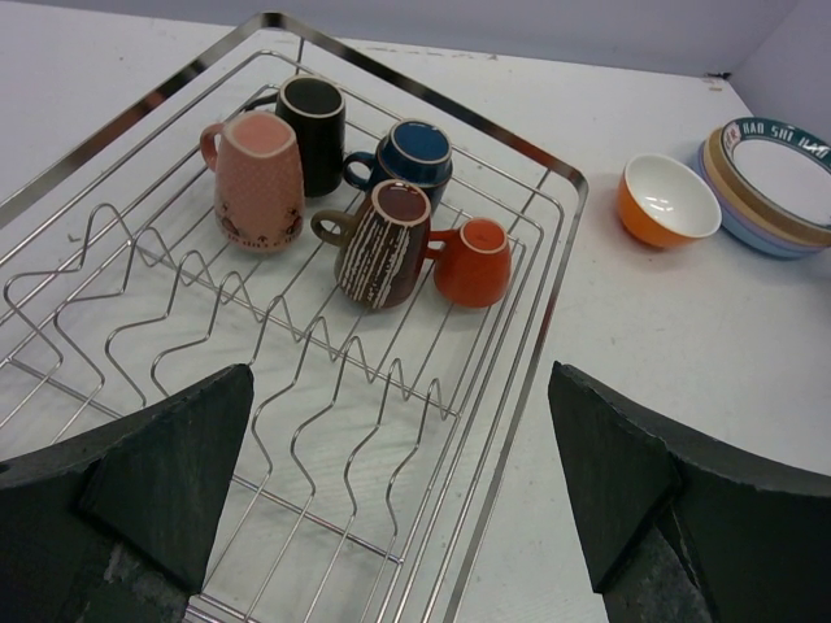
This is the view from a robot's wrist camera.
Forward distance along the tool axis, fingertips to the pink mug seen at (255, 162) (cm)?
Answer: 21.3 centimeters
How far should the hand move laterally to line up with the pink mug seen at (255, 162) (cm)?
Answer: left 10.0 centimeters
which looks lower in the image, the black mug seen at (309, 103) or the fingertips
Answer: the fingertips
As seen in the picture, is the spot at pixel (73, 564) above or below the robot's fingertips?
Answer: below
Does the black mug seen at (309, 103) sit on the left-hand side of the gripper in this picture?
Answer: yes
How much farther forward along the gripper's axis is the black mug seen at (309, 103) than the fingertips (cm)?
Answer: 28.9 centimeters
